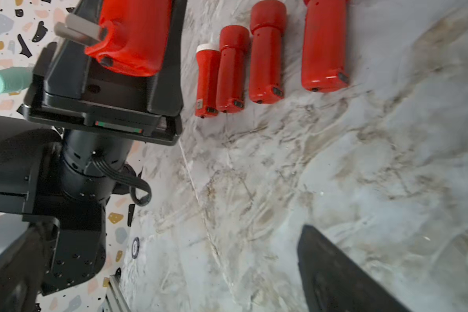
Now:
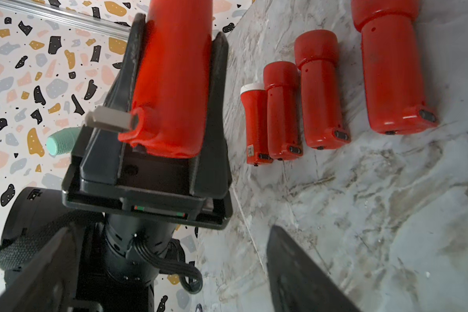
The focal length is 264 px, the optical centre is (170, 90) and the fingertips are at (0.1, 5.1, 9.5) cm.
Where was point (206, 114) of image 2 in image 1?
[167, 40]
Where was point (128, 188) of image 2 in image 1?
[91, 103]
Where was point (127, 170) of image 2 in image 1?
[90, 89]
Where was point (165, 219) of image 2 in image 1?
[123, 135]
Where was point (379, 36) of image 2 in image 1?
[320, 10]
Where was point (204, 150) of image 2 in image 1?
[162, 73]
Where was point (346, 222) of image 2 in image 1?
[271, 161]
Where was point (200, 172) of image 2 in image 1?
[157, 91]
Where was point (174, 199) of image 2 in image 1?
[133, 115]
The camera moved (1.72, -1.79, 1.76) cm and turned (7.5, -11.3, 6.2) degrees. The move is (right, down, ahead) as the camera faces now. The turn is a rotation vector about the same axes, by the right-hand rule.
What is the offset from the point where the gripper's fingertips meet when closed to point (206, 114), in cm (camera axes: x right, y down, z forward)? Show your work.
In image 1: (167, 40)
Lens distortion: small, but non-square pixels can throw off triangulation
Estimated depth ≈ 13.1 cm
Right of the camera = (x - centre x) · depth / focal length = (206 - 170) · 13.1 / 264 = 1.8 cm
Down from the camera = (y - centre y) · depth / focal length = (114 - 90) · 13.1 / 264 = 1.2 cm
From the fingertips = (right, down, depth) - fingertips = (1.8, 1.2, 13.1) - (0.1, 5.1, 9.5) = (1.7, -3.9, 3.6) cm
If I closed now, would that point be between the fingertips? no
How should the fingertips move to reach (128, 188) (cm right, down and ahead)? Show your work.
In image 1: (91, 103)
Lens distortion: small, but non-square pixels can throw off triangulation
Estimated depth ≈ 13.9 cm
Right of the camera ≈ -2.2 cm
Down from the camera ≈ 4.8 cm
From the fingertips = (right, down, depth) - fingertips = (-2.2, 4.8, 13.9) - (0.1, 5.1, 9.5) = (-2.3, -0.3, 4.4) cm
If I closed now, would that point be between the fingertips? no
